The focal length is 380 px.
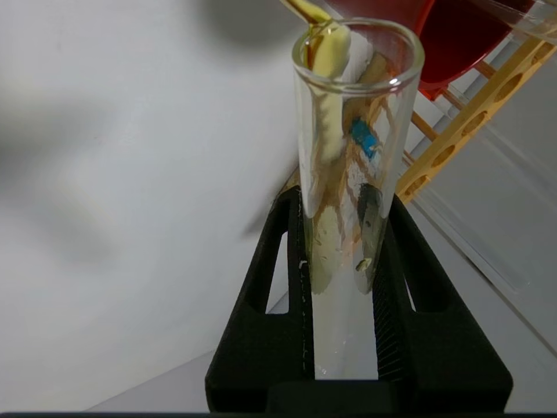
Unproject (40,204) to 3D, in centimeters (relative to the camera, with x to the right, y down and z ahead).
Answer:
(-12.6, -0.2, 21.0)

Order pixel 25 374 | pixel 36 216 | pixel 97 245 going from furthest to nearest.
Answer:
pixel 25 374 > pixel 97 245 > pixel 36 216

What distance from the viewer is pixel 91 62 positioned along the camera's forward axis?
0.549 feet

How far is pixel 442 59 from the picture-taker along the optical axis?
0.168 m

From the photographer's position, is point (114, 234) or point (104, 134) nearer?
point (104, 134)

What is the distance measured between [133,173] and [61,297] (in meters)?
0.124

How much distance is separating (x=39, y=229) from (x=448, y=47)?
23.6 centimetres

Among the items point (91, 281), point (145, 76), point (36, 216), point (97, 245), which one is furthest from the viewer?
point (91, 281)

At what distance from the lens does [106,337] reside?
0.385 metres

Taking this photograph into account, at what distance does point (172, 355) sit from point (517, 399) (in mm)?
456

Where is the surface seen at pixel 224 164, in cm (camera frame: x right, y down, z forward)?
(-3.9, -3.2, 27.9)

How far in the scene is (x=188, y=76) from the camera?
202mm

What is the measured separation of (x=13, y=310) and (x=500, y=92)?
0.357 m

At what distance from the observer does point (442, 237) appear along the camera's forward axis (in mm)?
469

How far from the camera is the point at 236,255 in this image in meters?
0.419

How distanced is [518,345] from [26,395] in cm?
52.3

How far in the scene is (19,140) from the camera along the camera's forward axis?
0.576ft

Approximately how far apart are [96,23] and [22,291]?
185 millimetres

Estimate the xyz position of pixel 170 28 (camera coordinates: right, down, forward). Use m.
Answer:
(-0.049, -0.082, 0.175)

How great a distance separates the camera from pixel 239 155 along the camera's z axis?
11.11 inches

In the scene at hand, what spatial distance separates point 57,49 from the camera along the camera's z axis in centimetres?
15.6

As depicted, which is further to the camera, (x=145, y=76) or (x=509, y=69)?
(x=509, y=69)
